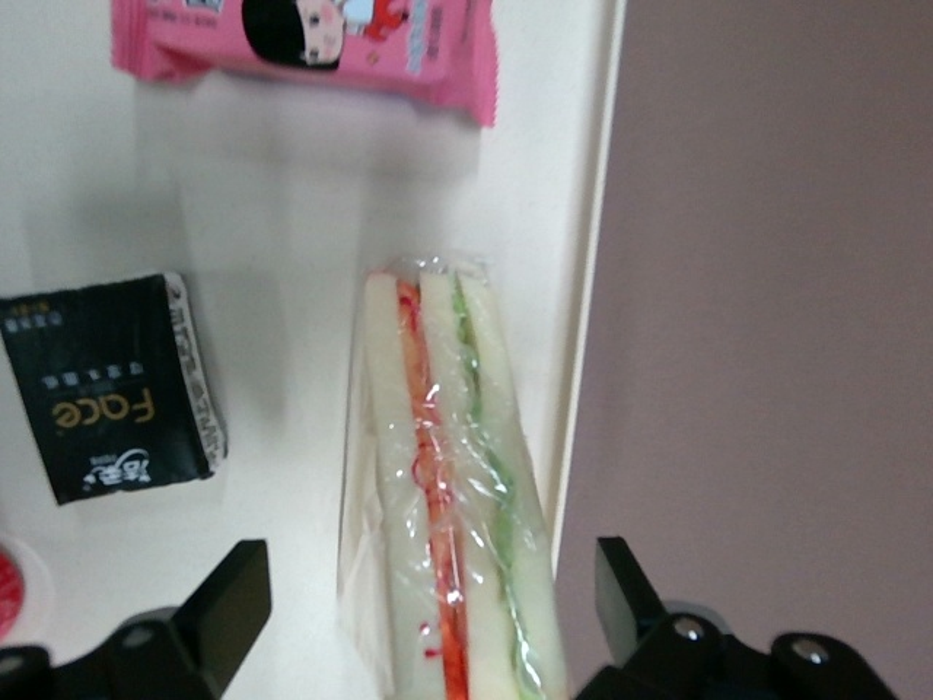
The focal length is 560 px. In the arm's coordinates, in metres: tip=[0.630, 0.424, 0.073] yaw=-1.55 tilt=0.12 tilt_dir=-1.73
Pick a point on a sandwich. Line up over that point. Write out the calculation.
Sandwich: at (443, 511)
Where the gripper would land: (437, 542)
Offset right in the picture ≈ 0.002 m
Offset up in the picture ≈ 0.006 m
Picture right, in the arm's axes = (cos(yaw), sin(yaw)) = (cos(-1.55), sin(-1.55)) = (0.021, -1.000)
Picture up, in the arm's axes = (-sin(yaw), cos(yaw)) = (1.000, 0.021)
Move = offset right × picture right + offset up × picture up = 0.002 × (0.021, -1.000) + 0.006 × (1.000, 0.021) = (0.006, -0.002) m
Goal = tip + move = (0.630, 0.424) + (0.006, -0.002) = (0.636, 0.422) m
Distance to move = √(0.006² + (-0.002)²) = 0.006 m
Lined up to begin with (within 0.02 m)? 0.006 < 0.02, so yes
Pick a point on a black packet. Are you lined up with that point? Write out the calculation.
Black packet: at (117, 385)
Where the gripper would land: (437, 542)
Offset right in the picture ≈ -0.101 m
Offset up in the picture ≈ 0.039 m
Picture right, in the arm's axes = (cos(yaw), sin(yaw)) = (cos(-1.55), sin(-1.55)) = (0.021, -1.000)
Picture up, in the arm's axes = (-sin(yaw), cos(yaw)) = (1.000, 0.021)
Move = offset right × picture right + offset up × picture up = -0.101 × (0.021, -1.000) + 0.039 × (1.000, 0.021) = (0.037, 0.102) m
Goal = tip + move = (0.630, 0.424) + (0.037, 0.102) = (0.667, 0.526) m
Distance to move = √(0.037² + 0.102²) = 0.109 m
Lined up (within 0.02 m)? 0.109 ≥ 0.02, so no
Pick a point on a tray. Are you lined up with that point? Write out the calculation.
Tray: at (306, 219)
Where the gripper would land: (437, 542)
Offset right in the picture ≈ -0.042 m
Offset up in the picture ≈ 0.094 m
Picture right, in the arm's axes = (cos(yaw), sin(yaw)) = (cos(-1.55), sin(-1.55)) = (0.021, -1.000)
Picture up, in the arm's axes = (-sin(yaw), cos(yaw)) = (1.000, 0.021)
Move = offset right × picture right + offset up × picture up = -0.042 × (0.021, -1.000) + 0.094 × (1.000, 0.021) = (0.093, 0.044) m
Goal = tip + move = (0.630, 0.424) + (0.093, 0.044) = (0.723, 0.468) m
Distance to move = √(0.093² + 0.044²) = 0.103 m
Lined up (within 0.02 m)? 0.103 ≥ 0.02, so no
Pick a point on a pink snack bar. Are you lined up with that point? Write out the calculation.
Pink snack bar: at (312, 43)
Where the gripper would land: (437, 542)
Offset right in the picture ≈ -0.031 m
Offset up in the picture ≈ 0.143 m
Picture right, in the arm's axes = (cos(yaw), sin(yaw)) = (cos(-1.55), sin(-1.55)) = (0.021, -1.000)
Picture up, in the arm's axes = (-sin(yaw), cos(yaw)) = (1.000, 0.021)
Move = offset right × picture right + offset up × picture up = -0.031 × (0.021, -1.000) + 0.143 × (1.000, 0.021) = (0.142, 0.034) m
Goal = tip + move = (0.630, 0.424) + (0.142, 0.034) = (0.772, 0.458) m
Distance to move = √(0.142² + 0.034²) = 0.146 m
Lined up (within 0.02 m)? 0.146 ≥ 0.02, so no
